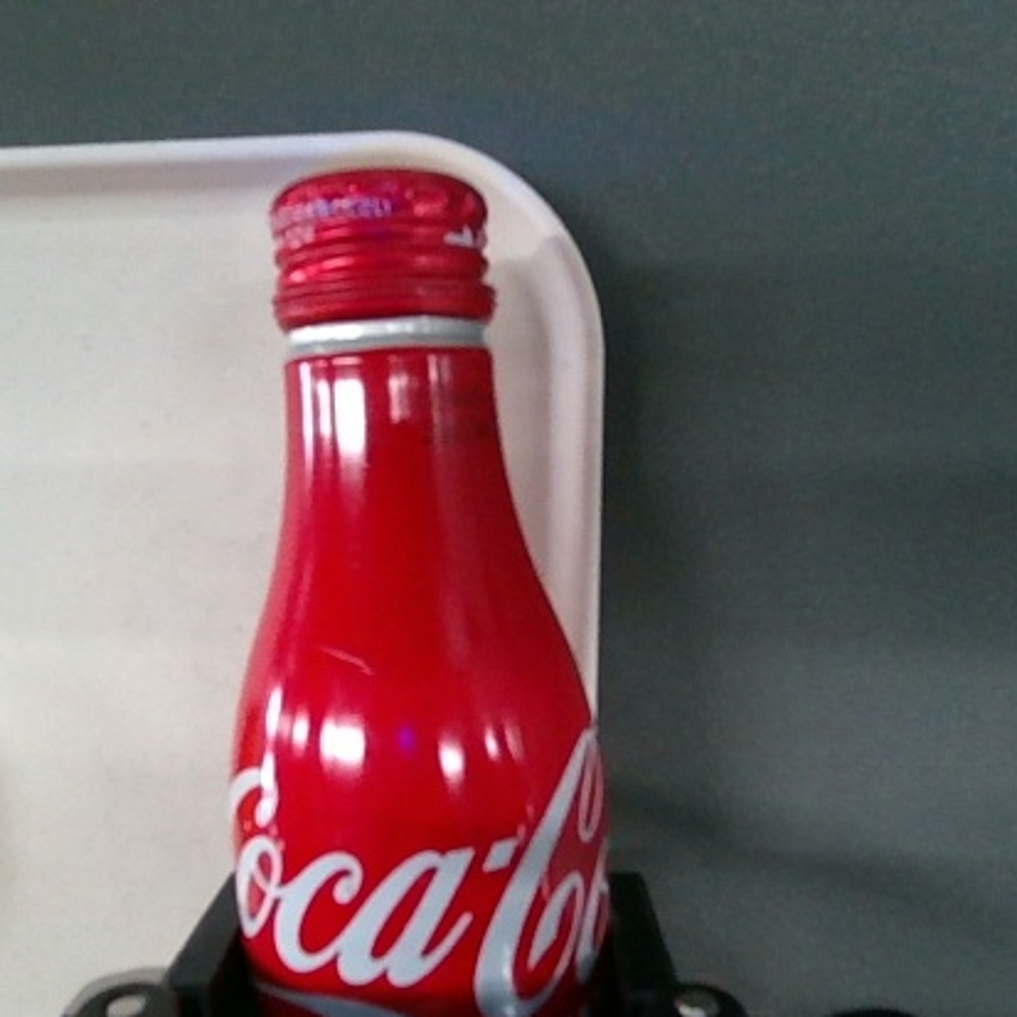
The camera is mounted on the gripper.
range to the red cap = 11 cm.
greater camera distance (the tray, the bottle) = The tray.
